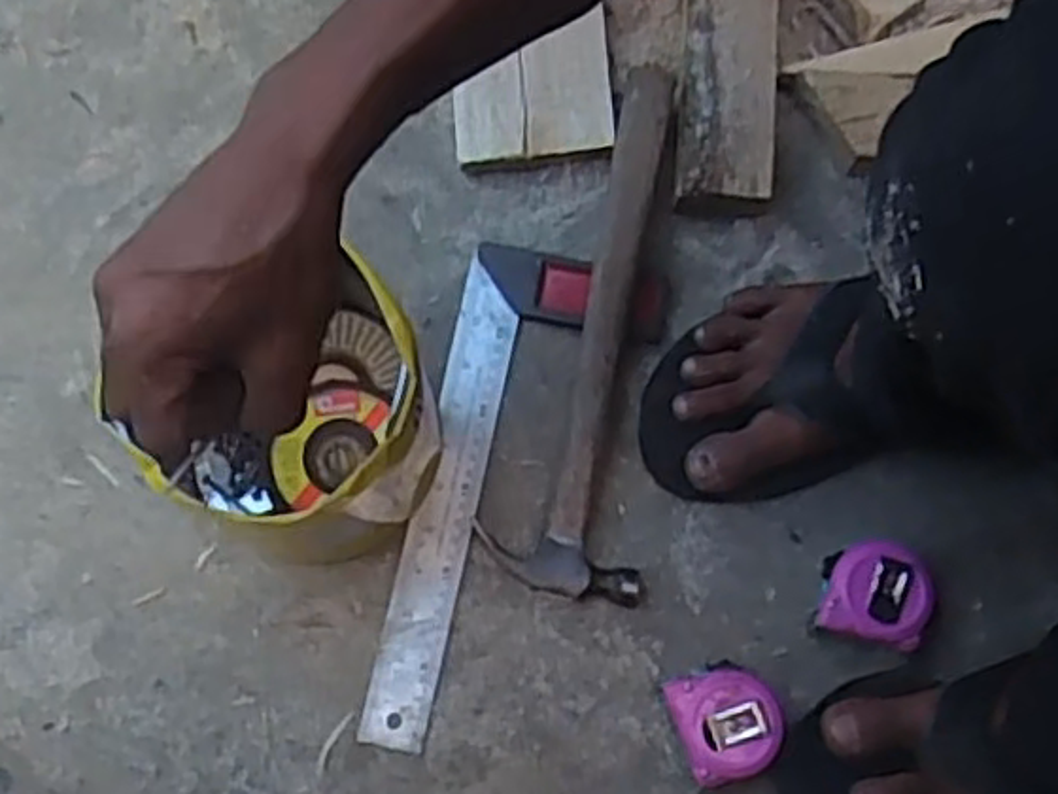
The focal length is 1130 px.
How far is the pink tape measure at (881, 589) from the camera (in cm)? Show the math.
Edges: (822, 574), (936, 603)
True span across the line of sight ~ 6.7 cm
Span in the image = sqrt((936 - 822)**2 + (603 - 574)**2) = 118 px
Distance = focal length * true span / span in the image = 1130 * 6.7 / 118 = 64.2 cm
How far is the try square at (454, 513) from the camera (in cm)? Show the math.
Edges: (534, 251), (414, 752)
True span across the line of sight ~ 30.6 cm
Span in the image = sqrt((534 - 414)**2 + (752 - 251)**2) = 515 px
Distance = focal length * true span / span in the image = 1130 * 30.6 / 515 = 67.1 cm
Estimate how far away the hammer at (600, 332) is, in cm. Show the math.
Edges: (648, 64), (614, 601)
True span across the line of sight ~ 32.3 cm
Span in the image = sqrt((648 - 614)**2 + (601 - 64)**2) = 538 px
Distance = focal length * true span / span in the image = 1130 * 32.3 / 538 = 67.8 cm
